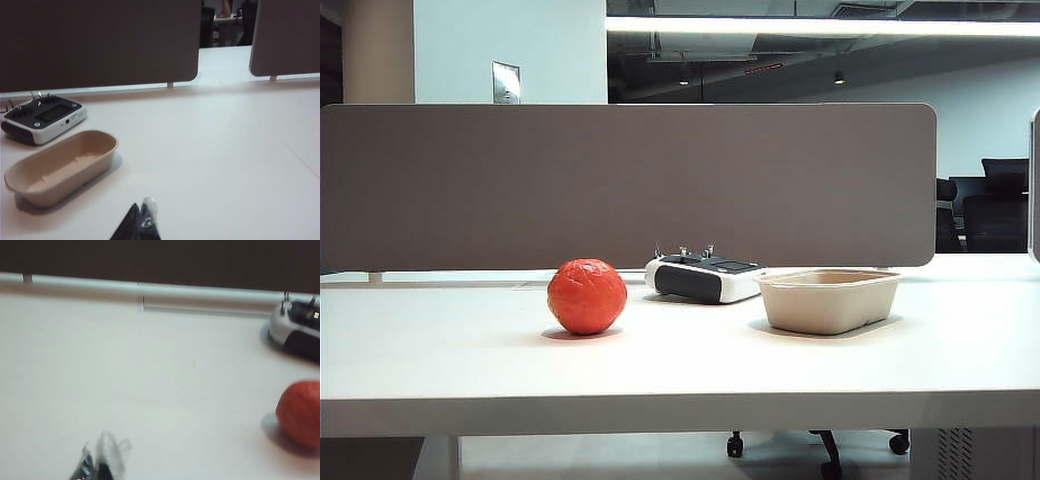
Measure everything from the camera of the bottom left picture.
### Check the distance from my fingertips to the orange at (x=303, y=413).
0.301 m

